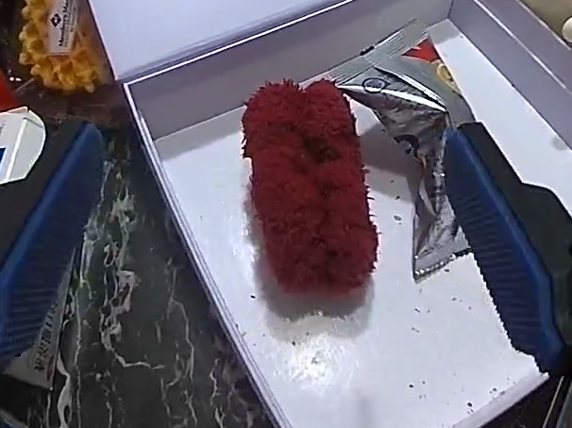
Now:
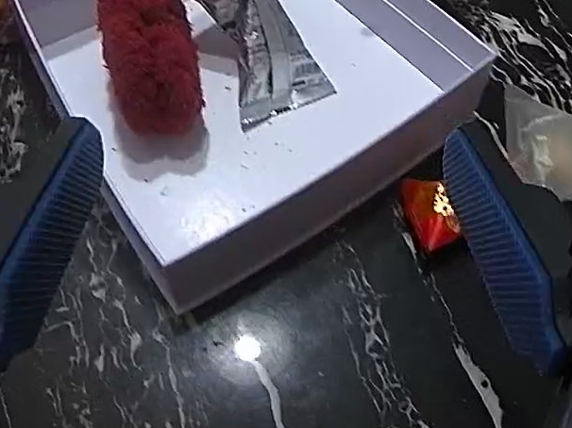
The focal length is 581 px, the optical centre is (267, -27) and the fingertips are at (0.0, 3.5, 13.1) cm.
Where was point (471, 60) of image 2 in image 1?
out of view
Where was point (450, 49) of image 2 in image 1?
out of view
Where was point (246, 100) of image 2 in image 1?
[425, 246]
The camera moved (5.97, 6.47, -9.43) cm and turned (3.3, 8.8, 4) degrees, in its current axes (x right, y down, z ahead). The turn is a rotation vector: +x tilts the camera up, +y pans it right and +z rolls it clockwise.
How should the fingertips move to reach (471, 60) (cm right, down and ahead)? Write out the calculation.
In image 1: out of view, so can't triangulate
Depth by eye ≈ 33.7 cm
Right of the camera ≈ 12.5 cm
Down from the camera ≈ 5.3 cm
From the fingertips = (right, down, depth) − fingertips = (12.5, 5.3, 33.7) − (0.0, 3.5, 13.1) = (12.5, 1.8, 20.6) cm
Would the fingertips close on that exact spot? no
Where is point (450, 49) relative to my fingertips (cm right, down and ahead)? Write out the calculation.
In image 1: out of view, so can't triangulate
Depth by eye ≈ 35.1 cm
Right of the camera ≈ 11.6 cm
Down from the camera ≈ 4.8 cm
From the fingertips = (right, down, depth) − fingertips = (11.6, 4.8, 35.1) − (0.0, 3.5, 13.1) = (11.6, 1.3, 22.0) cm
Would the fingertips close on that exact spot? no
